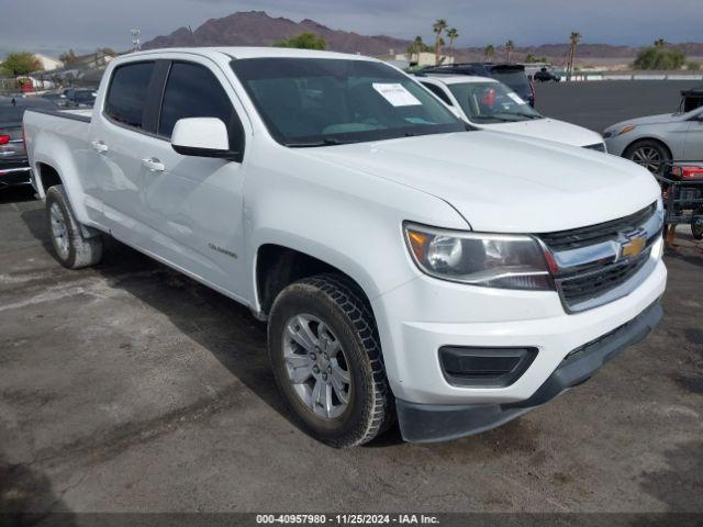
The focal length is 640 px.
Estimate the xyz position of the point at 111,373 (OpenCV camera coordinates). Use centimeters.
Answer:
(-145, 67, 387)

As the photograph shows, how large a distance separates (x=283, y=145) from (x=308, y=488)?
162 centimetres

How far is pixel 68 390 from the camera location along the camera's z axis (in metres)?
3.67

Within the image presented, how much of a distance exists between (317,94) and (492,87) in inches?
231

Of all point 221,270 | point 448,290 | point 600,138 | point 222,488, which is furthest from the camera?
point 600,138

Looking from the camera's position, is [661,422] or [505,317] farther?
[661,422]

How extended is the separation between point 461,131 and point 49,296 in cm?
355

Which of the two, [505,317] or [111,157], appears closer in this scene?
[505,317]

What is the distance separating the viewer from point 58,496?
9.08ft

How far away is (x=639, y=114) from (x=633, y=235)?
22292 millimetres

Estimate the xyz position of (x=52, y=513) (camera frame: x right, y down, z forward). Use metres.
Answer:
(-1.25, 1.05, 2.67)

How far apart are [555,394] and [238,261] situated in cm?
173

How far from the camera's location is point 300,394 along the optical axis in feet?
10.3

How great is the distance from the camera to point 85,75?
86.1ft

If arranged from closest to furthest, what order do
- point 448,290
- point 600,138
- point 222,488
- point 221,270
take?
1. point 448,290
2. point 222,488
3. point 221,270
4. point 600,138

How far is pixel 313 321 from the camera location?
2977mm

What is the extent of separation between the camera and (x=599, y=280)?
8.70ft

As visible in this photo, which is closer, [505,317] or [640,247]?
[505,317]

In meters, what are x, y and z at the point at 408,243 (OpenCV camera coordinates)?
(0.22, -0.08, 2.45)

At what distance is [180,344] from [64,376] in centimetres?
74

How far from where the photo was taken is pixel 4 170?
877 cm

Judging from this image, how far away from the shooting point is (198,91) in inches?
149

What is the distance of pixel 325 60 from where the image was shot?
159 inches
